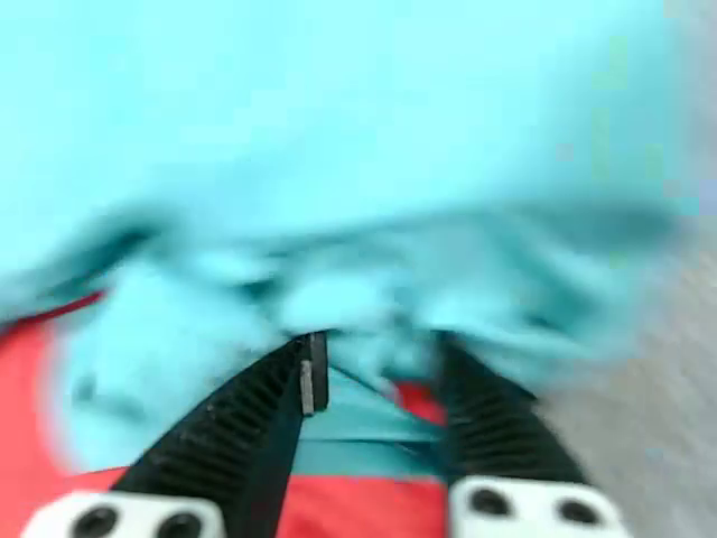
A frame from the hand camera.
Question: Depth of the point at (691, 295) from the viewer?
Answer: approximately 7.9 in

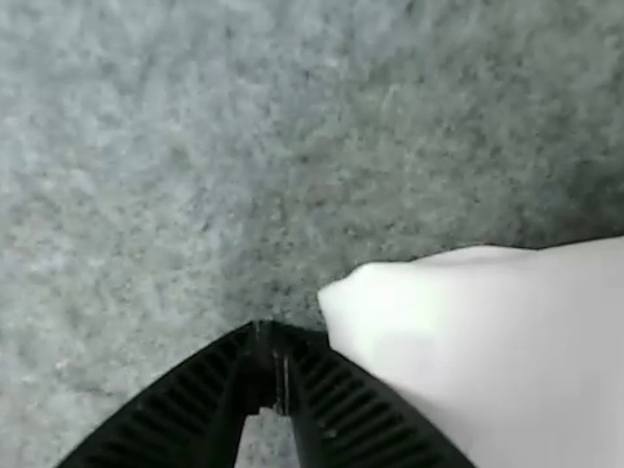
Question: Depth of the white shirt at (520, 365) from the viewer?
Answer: approximately 4.6 in

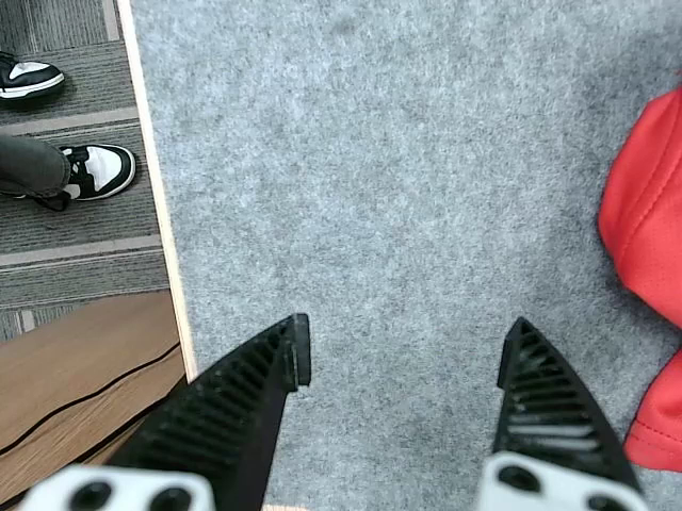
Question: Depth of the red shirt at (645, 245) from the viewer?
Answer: approximately 6.4 in

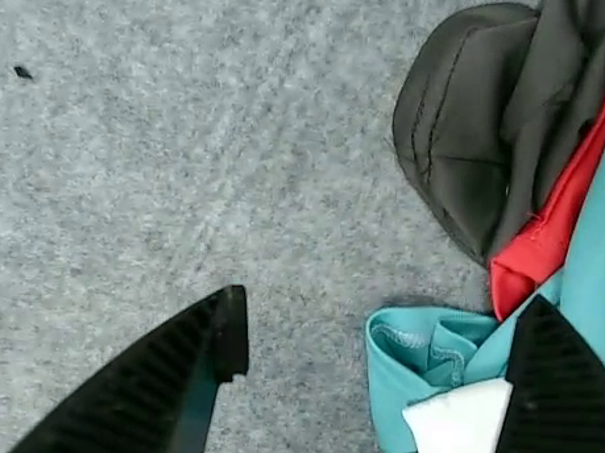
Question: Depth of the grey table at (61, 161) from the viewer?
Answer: approximately 8.6 in

